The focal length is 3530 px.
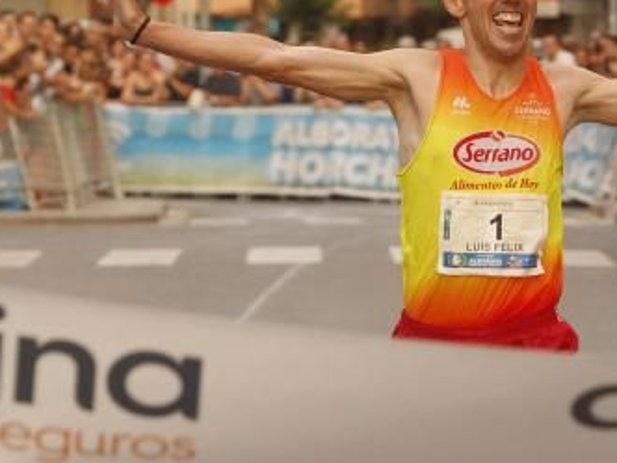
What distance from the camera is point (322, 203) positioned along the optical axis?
1734 inches

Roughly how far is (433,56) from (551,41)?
4058 cm

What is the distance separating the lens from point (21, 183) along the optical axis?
124ft

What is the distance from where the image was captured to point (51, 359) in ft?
20.3

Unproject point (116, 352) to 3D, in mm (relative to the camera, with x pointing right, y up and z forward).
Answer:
(-334, -210, 6175)

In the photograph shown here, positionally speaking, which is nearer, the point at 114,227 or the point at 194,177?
the point at 114,227

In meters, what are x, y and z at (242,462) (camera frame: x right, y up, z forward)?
(-0.12, -0.40, 6.20)

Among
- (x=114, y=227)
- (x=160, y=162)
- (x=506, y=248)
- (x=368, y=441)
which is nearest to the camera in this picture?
(x=368, y=441)

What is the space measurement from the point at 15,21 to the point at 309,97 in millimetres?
9840

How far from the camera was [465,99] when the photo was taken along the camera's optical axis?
784 cm

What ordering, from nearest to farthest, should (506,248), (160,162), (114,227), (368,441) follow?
(368,441), (506,248), (114,227), (160,162)

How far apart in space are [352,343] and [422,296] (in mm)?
1664

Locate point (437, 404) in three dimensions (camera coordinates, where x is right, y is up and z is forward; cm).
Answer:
(22, -30, 613)

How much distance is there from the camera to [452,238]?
7781 millimetres

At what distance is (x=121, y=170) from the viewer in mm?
44470

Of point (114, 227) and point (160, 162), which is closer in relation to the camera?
point (114, 227)

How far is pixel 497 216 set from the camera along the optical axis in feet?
25.5

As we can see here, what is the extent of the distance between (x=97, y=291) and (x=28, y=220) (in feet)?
35.9

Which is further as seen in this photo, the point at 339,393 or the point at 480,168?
the point at 480,168

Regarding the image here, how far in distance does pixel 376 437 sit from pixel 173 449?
358mm

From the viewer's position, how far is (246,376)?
20.3 feet

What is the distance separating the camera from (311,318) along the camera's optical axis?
21989 millimetres

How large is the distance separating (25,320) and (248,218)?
32099 mm
